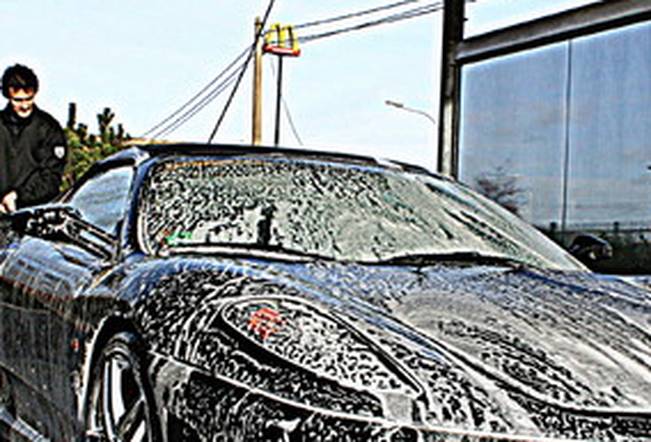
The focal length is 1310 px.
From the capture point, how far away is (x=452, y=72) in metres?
12.7

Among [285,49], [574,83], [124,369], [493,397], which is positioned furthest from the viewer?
[285,49]

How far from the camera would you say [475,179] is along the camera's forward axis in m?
12.4

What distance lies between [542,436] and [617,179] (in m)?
7.78

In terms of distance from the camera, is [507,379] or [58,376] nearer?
[507,379]

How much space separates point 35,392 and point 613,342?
2073mm

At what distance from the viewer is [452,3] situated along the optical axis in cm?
1281

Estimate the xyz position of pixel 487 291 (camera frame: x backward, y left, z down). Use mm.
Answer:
(-3569, -441, 194)

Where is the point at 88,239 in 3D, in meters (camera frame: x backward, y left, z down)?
(-4.24, 0.76, 0.06)

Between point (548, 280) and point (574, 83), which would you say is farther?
point (574, 83)

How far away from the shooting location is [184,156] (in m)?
4.38

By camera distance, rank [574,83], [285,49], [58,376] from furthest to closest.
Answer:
[285,49] > [574,83] > [58,376]

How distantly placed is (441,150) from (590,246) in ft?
26.4

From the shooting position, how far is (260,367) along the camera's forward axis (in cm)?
293

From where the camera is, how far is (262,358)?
2.95 m

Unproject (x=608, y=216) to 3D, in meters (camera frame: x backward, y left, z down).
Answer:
(-10.36, -2.24, -0.03)

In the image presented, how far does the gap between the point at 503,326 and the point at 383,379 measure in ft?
1.70

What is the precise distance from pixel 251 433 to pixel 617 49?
27.1ft

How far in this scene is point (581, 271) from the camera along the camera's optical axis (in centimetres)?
427

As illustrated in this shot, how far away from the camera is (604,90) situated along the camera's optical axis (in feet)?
34.7

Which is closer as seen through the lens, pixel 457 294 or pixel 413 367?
pixel 413 367

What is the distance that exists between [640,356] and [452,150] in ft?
31.2

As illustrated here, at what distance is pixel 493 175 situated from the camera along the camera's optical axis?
39.4 feet
